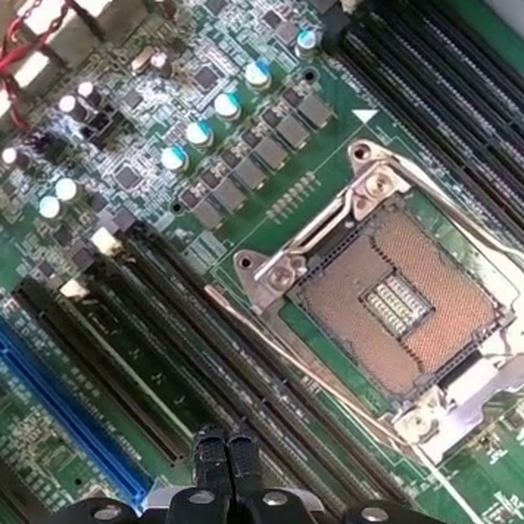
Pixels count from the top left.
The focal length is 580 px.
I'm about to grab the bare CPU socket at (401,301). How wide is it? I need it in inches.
2.3 inches
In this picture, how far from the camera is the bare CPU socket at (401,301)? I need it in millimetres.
203 millimetres
